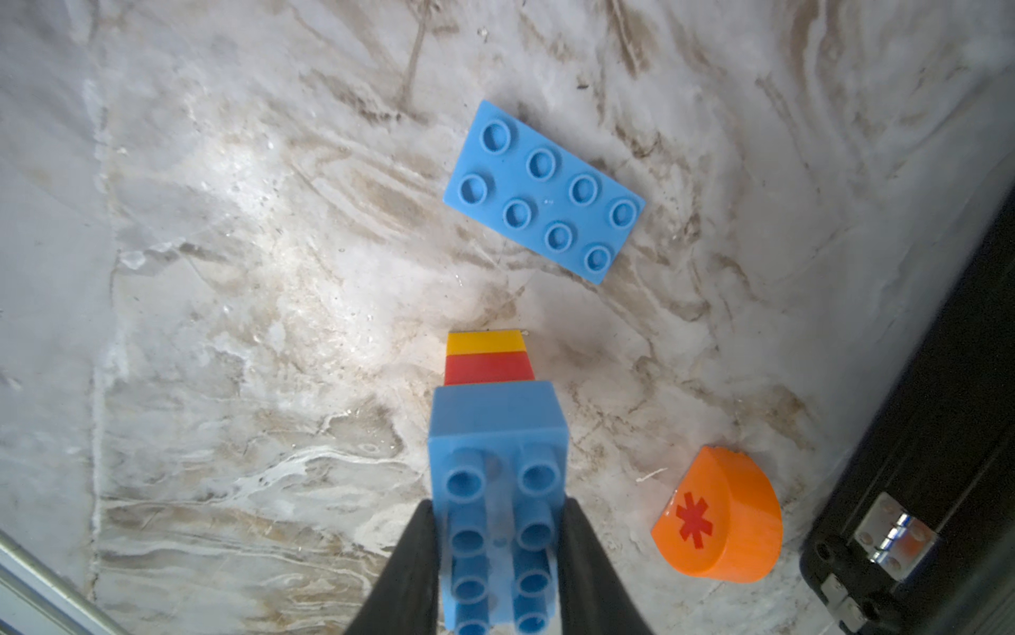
For the loose blue brick seen at (x=543, y=189) versus the red asterisk seen at (x=720, y=522), closer to the camera is the loose blue brick.
In the real scene, the loose blue brick seen at (x=543, y=189) and the red asterisk seen at (x=720, y=522) are separated by 17.0 centimetres, point to point.
The overall length of the loose blue brick seen at (x=543, y=189) works out to 6.3 centimetres.
